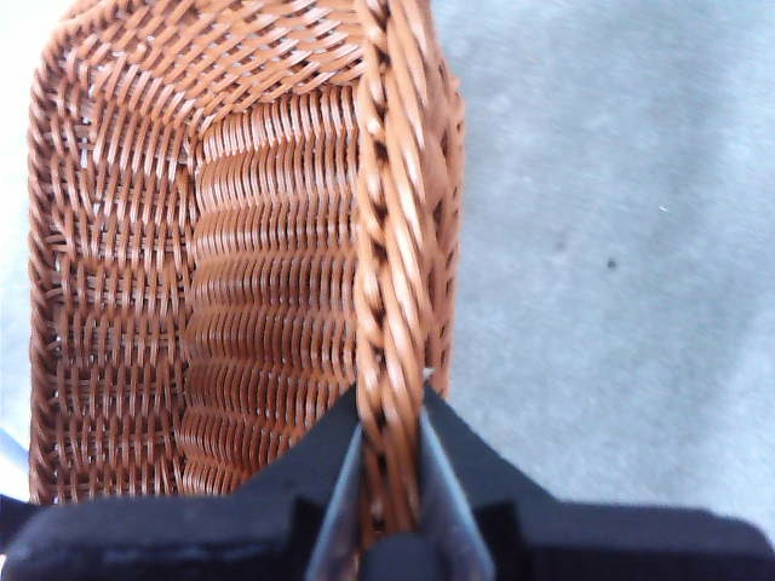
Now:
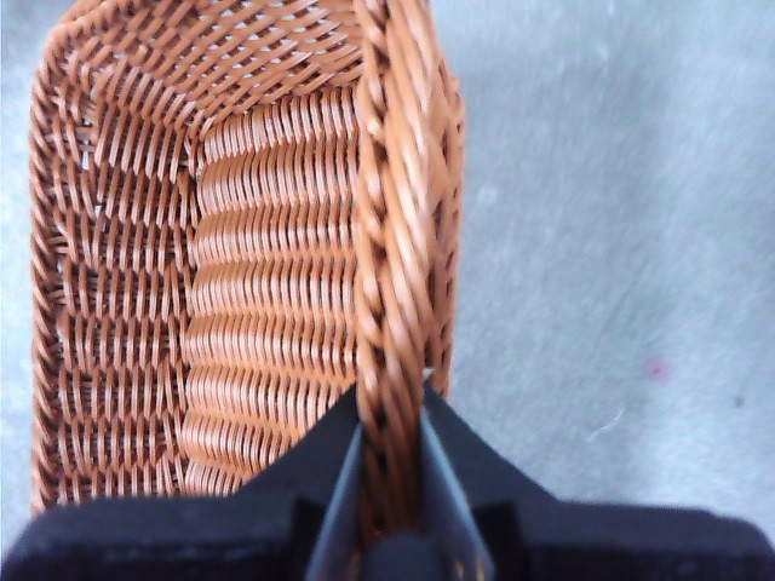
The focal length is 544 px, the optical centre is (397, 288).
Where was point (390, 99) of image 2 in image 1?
moved
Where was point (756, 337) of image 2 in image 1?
out of view
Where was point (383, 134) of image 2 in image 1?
moved
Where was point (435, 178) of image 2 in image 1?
moved
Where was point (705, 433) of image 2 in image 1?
out of view
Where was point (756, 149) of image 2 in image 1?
out of view
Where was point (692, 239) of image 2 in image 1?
out of view
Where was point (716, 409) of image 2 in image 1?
out of view
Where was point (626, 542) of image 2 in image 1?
on the gripper
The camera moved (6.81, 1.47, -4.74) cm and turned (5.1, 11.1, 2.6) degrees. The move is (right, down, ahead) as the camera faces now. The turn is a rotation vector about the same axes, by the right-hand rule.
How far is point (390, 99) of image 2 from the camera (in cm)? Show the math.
In image 1: it moved, so can't triangulate
Estimated depth ≈ 11.0 cm
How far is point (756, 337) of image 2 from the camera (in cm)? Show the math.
In image 1: out of view, so can't triangulate
Estimated depth ≈ 26.0 cm
